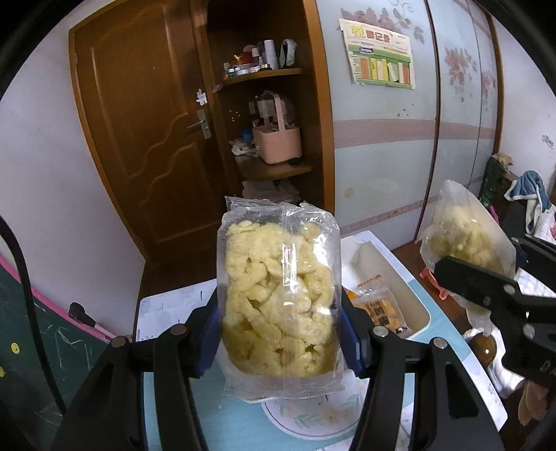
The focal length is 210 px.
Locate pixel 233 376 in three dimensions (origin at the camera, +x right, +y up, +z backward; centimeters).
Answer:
(-2.1, -6.9, -8.6)

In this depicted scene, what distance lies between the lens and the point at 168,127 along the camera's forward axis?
42.27 inches

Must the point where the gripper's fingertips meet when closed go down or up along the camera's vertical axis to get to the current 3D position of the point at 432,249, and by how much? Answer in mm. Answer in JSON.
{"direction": "up", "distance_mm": 27}

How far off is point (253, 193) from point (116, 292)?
3.489 feet

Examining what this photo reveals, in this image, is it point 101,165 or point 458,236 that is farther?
point 101,165

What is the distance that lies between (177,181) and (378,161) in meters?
1.22

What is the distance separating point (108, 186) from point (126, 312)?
0.85m

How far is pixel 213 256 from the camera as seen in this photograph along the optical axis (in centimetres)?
155.0

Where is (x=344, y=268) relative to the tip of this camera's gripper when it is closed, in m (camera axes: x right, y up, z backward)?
(0.160, -0.044, -0.344)

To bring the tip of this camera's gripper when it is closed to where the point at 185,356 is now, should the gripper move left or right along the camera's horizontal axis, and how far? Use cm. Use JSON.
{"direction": "left", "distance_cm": 3.3}

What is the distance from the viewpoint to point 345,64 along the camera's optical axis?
58.2 cm

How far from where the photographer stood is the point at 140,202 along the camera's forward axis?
1.28 metres

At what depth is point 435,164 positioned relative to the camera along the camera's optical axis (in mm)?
1010

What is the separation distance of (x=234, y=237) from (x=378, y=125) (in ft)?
3.13

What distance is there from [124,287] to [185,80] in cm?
135.7

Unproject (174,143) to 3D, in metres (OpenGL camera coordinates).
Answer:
(-0.637, 0.577, -1.145)

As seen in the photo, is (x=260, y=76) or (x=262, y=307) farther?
(x=260, y=76)

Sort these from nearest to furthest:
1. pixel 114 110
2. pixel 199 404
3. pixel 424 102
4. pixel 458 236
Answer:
pixel 458 236 < pixel 199 404 < pixel 424 102 < pixel 114 110

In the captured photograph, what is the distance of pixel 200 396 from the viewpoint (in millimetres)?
288

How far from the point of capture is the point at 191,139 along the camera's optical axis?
3.841ft

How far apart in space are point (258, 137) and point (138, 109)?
80.8cm

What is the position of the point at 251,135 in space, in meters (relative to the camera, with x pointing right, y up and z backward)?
(-0.146, 0.599, -1.180)

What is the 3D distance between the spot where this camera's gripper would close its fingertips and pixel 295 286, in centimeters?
4.0

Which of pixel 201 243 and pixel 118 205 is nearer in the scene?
pixel 118 205

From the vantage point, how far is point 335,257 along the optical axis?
0.10 meters

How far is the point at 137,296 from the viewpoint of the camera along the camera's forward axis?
1.24m

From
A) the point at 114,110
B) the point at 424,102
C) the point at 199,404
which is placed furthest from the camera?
the point at 114,110
